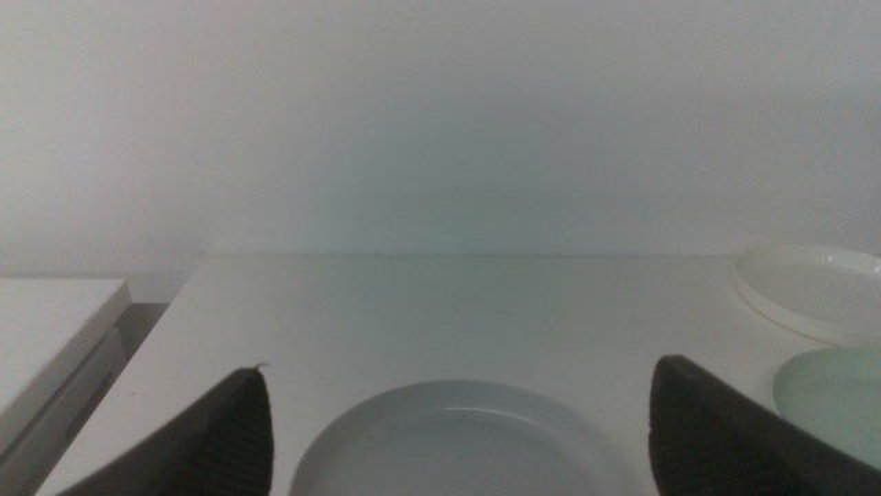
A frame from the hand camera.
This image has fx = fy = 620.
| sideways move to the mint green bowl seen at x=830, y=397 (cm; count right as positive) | 27 |
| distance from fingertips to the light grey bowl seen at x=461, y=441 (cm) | 28 |
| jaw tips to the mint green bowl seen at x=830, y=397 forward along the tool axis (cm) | 26 |
